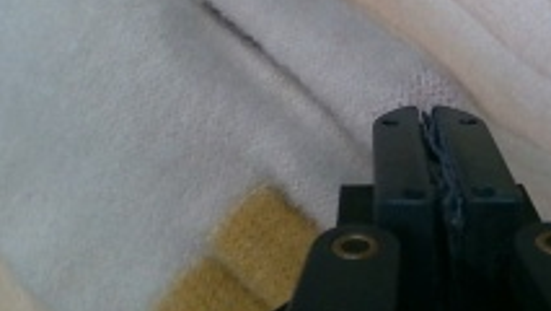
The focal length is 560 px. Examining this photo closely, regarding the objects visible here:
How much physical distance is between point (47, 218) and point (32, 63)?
0.027m

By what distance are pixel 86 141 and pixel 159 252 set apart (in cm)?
2.3

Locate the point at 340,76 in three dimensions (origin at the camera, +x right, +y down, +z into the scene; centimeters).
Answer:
(1.1, -1.4, 9.6)

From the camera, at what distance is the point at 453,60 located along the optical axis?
0.116 meters

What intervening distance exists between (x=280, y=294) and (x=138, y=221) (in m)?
0.027

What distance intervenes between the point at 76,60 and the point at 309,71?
1.55 inches

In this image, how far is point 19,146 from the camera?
0.351 feet

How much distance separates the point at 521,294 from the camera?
0.208 ft

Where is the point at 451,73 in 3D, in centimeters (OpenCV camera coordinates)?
(3.8, -1.7, 11.6)

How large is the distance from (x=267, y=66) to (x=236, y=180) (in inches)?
0.81

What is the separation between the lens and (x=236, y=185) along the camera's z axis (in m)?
0.095

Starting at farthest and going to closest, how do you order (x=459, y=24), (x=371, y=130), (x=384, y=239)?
(x=459, y=24), (x=371, y=130), (x=384, y=239)

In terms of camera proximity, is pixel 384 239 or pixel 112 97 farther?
pixel 112 97

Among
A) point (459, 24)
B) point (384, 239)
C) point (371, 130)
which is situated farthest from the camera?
point (459, 24)

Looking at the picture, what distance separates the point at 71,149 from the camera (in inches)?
4.05

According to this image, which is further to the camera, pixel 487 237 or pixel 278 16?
pixel 278 16

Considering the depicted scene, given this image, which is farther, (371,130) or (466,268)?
(371,130)

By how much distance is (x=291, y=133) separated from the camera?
0.312 feet

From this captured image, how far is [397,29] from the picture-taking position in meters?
0.122

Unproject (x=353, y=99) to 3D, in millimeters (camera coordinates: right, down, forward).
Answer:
(13, -10, 95)

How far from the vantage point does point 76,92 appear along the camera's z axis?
10.2 centimetres

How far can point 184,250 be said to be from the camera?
0.313 feet
